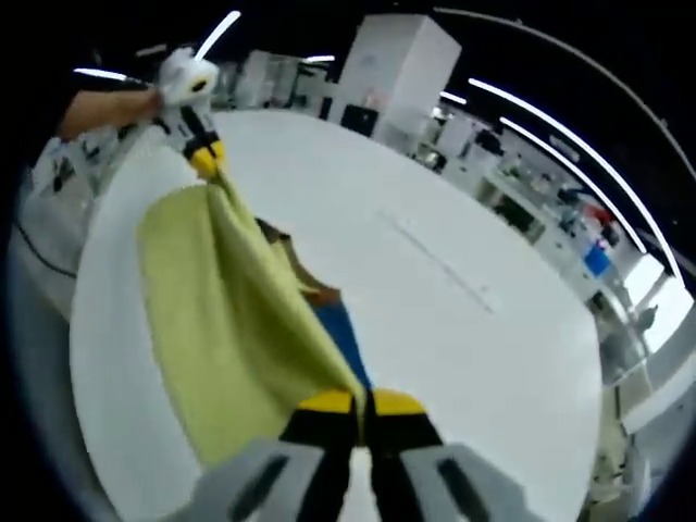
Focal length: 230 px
depth to point (493, 392) ... 22.3 centimetres
larger camera distance point (182, 201) or point (524, 127) ... point (524, 127)
direct distance point (330, 91)–point (434, 300) ... 341.9 centimetres
estimated depth of point (434, 300) ... 31.1 centimetres
